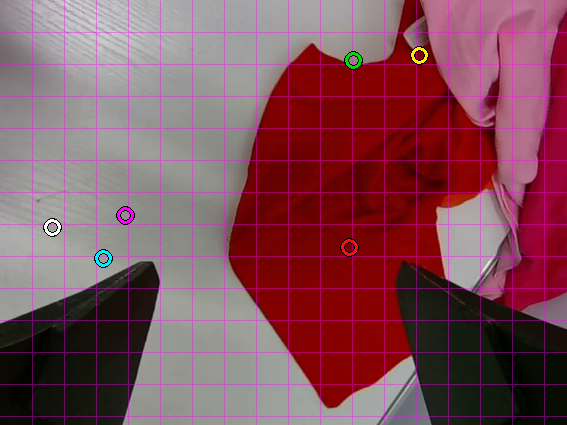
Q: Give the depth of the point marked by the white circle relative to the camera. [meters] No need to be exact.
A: 0.27m
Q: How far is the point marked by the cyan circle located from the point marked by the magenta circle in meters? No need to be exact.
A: 0.04m
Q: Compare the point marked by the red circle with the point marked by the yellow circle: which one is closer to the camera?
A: the point marked by the yellow circle
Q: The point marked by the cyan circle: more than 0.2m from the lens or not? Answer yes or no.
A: yes
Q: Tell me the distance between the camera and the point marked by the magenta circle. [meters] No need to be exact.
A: 0.28m
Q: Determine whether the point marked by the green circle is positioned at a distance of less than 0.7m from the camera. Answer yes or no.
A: yes
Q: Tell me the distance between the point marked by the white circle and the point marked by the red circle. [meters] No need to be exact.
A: 0.23m
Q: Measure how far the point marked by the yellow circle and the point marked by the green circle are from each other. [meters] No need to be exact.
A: 0.05m
